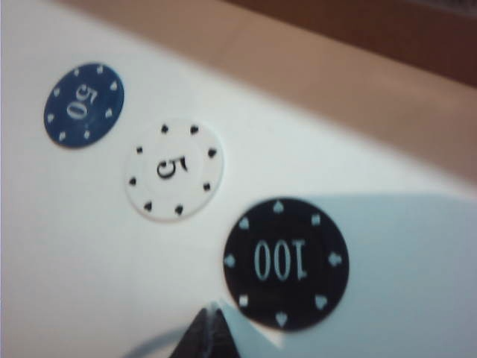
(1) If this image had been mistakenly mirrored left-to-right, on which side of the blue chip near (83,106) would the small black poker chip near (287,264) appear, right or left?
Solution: left
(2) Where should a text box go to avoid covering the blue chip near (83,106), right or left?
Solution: right
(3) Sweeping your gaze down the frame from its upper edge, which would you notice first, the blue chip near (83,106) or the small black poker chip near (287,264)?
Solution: the blue chip
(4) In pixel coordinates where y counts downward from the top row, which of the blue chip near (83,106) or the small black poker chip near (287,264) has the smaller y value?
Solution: the blue chip
